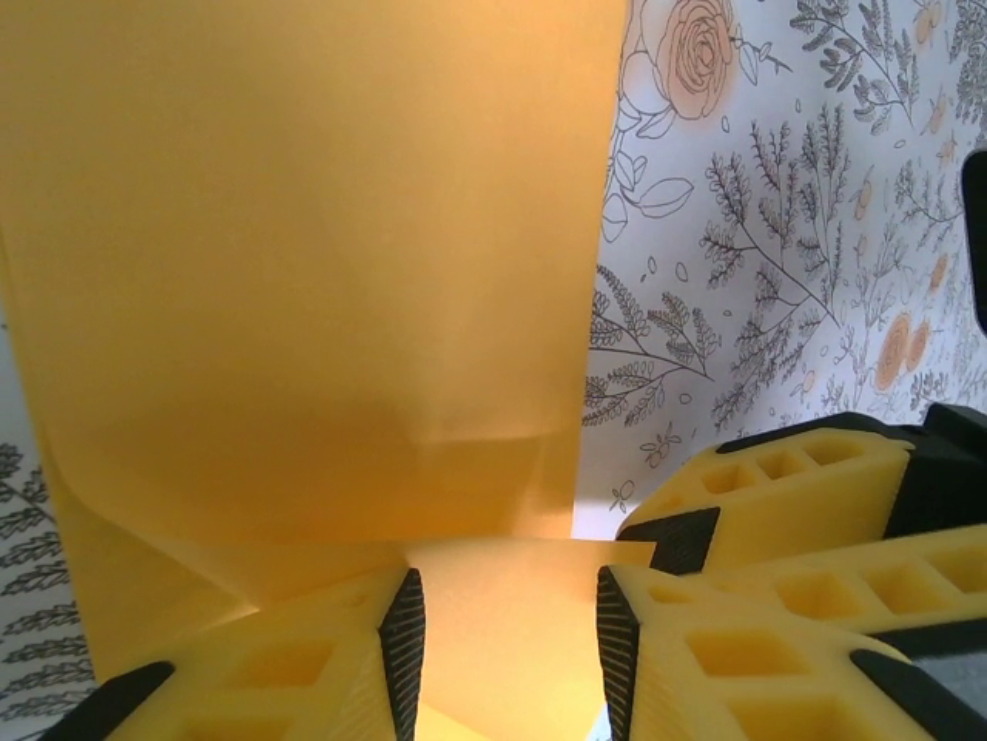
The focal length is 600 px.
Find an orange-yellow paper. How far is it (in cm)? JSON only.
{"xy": [299, 224], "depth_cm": 8.3}
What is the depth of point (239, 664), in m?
0.065
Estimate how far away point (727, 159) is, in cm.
15.0
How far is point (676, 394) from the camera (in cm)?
16.3
